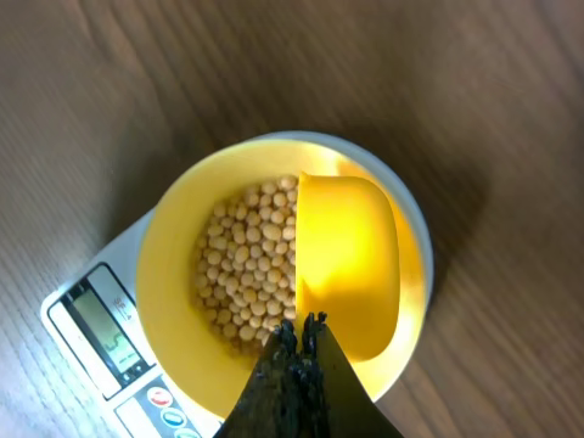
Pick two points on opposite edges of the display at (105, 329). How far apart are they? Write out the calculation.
Actual span ≈ 5.2 cm
Endpoints: (82, 294), (130, 366)
Span in pixels = √((130 − 82)² + (366 − 294)²) = 87 px
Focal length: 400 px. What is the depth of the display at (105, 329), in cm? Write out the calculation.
Depth = focal length × actual span ÷ span in pixels = 400 × 5.2 ÷ 87 = 23.9 cm
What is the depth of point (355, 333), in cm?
10.9
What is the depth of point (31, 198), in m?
0.262
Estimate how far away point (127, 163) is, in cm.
25.6
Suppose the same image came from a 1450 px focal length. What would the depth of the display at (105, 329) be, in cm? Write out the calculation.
Depth = focal length × actual span ÷ span in pixels = 1450 × 5.2 ÷ 87 = 86.7 cm
